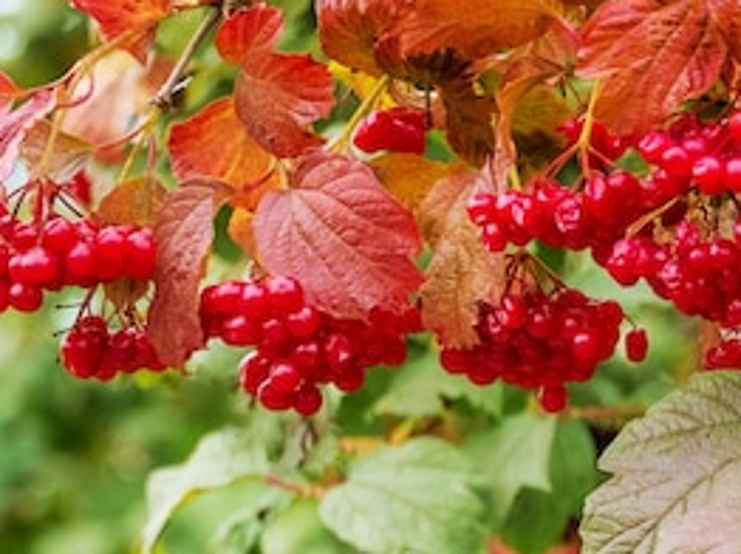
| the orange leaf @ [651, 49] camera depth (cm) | 79.9 |
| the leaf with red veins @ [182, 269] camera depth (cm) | 85.0 |
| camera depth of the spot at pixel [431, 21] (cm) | 84.7 |
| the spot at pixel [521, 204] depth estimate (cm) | 83.2 |
